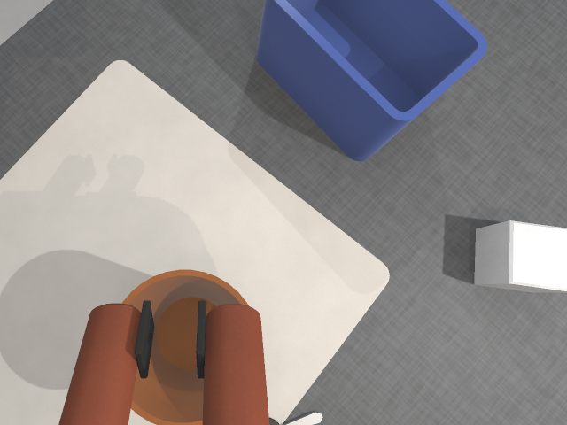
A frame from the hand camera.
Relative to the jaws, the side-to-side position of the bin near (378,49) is 12.6 cm right.
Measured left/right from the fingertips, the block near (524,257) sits 19.4 cm right.
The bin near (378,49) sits 31.8 cm from the camera.
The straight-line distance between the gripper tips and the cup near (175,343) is 18.5 cm.
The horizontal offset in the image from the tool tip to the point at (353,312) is 10.0 cm right.
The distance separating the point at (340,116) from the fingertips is 21.3 cm.
